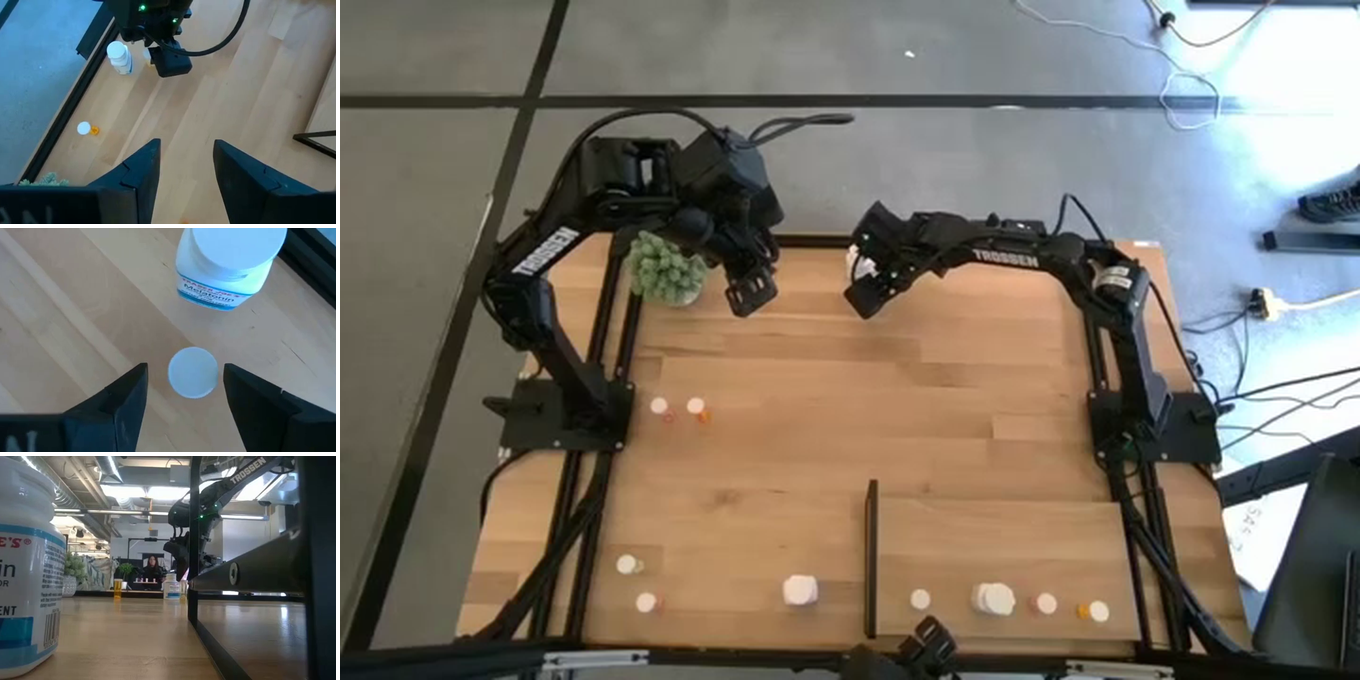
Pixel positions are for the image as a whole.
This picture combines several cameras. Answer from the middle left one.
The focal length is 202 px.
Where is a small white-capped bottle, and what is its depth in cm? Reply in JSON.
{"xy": [192, 372], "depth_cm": 9.5}
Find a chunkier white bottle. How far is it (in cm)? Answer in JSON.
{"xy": [231, 262], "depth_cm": 8.0}
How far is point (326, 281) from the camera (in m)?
0.145
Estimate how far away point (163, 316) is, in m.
0.160
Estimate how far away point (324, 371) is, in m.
0.146
